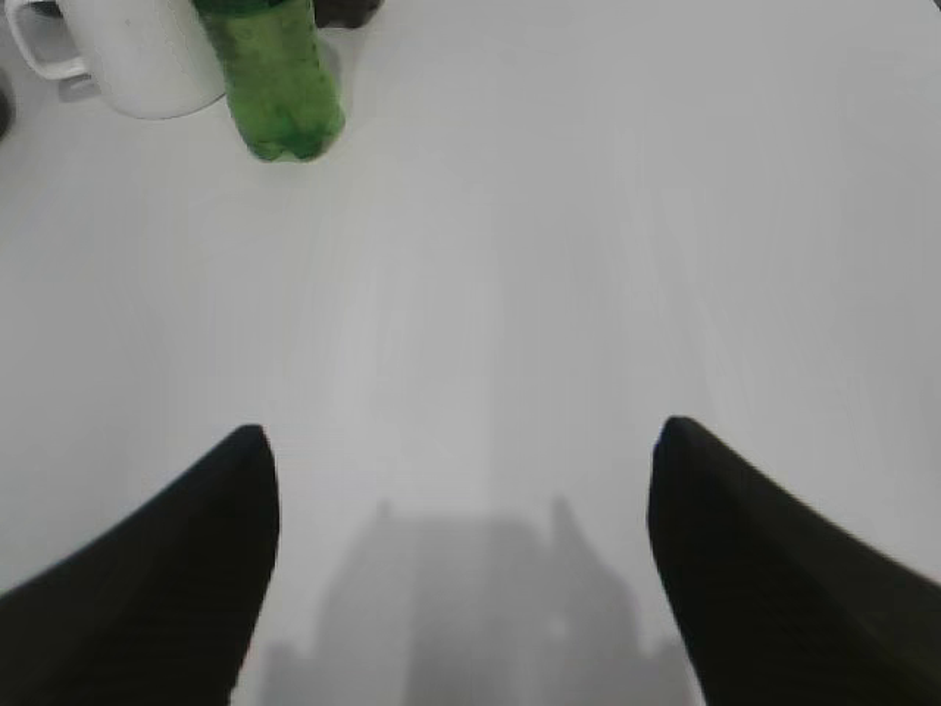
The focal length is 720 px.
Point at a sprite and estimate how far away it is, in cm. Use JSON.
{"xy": [277, 81], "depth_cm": 35.9}
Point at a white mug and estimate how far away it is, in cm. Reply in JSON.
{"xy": [140, 56], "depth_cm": 39.7}
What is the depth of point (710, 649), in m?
0.096
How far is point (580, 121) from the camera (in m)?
0.403
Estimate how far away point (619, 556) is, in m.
0.267
